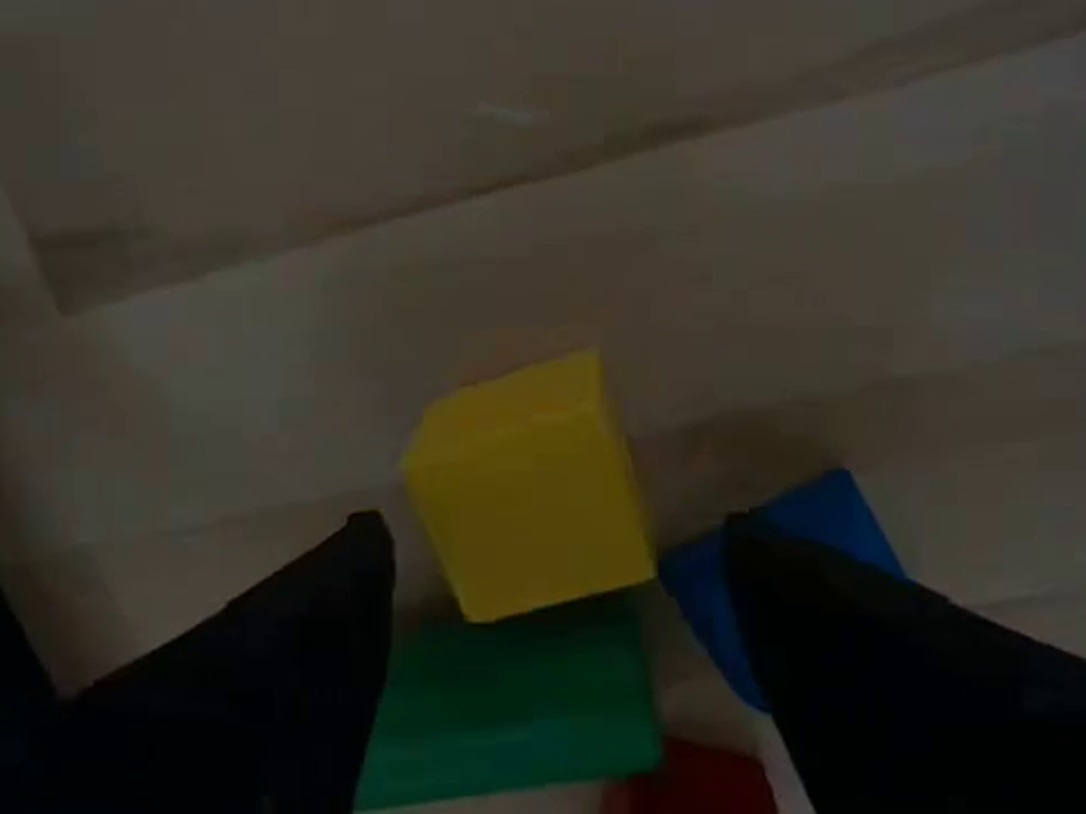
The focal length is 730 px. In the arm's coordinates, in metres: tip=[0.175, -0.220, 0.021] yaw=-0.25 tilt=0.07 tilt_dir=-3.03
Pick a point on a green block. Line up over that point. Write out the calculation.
Green block: at (519, 711)
Where the gripper would land: (568, 543)
Gap right in the image: about -0.007 m
Gap up in the image: about -0.031 m
Image right, in the arm's axes = (cos(yaw), sin(yaw)) = (cos(-0.25), sin(-0.25)) = (0.969, -0.247)
Image up, in the arm's axes = (-sin(yaw), cos(yaw)) = (0.247, 0.969)
Move = gap right * image right + gap up * image up = -0.007 * (0.969, -0.247) + (-0.031) * (0.247, 0.969) = (-0.014, -0.028) m
Target = tip + move = (0.175, -0.220) + (-0.014, -0.028) = (0.161, -0.248) m
Distance to move = sqrt((-0.014)^2 + (-0.028)^2) = 0.031 m
Lined up to begin with (within 0.02 m)? 0.031 >= 0.02, so no
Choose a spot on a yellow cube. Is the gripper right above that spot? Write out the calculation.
Yellow cube: at (519, 462)
Where the gripper would land: (568, 543)
Gap right in the image: about -0.007 m
Gap up in the image: about 0.016 m
Image right, in the arm's axes = (cos(yaw), sin(yaw)) = (cos(-0.25), sin(-0.25)) = (0.969, -0.247)
Image up, in the arm's axes = (-sin(yaw), cos(yaw)) = (0.247, 0.969)
Move = gap right * image right + gap up * image up = -0.007 * (0.969, -0.247) + 0.016 * (0.247, 0.969) = (-0.003, 0.017) m
Target = tip + move = (0.175, -0.220) + (-0.003, 0.017) = (0.172, -0.203) m
Distance to move = sqrt((-0.003)^2 + 0.017^2) = 0.017 m
Lined up (within 0.02 m)? 0.017 < 0.02, so yes
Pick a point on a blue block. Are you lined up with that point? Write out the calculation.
Blue block: at (820, 512)
Where the gripper would land: (568, 543)
Gap right in the image: about 0.041 m
Gap up in the image: about 0.000 m
Image right, in the arm's axes = (cos(yaw), sin(yaw)) = (cos(-0.25), sin(-0.25)) = (0.969, -0.247)
Image up, in the arm's axes = (-sin(yaw), cos(yaw)) = (0.247, 0.969)
Move = gap right * image right + gap up * image up = 0.041 * (0.969, -0.247) + 0.000 * (0.247, 0.969) = (0.040, -0.010) m
Target = tip + move = (0.175, -0.220) + (0.040, -0.010) = (0.215, -0.230) m
Distance to move = sqrt(0.040^2 + (-0.010)^2) = 0.041 m
Lined up (within 0.02 m)? 0.041 >= 0.02, so no
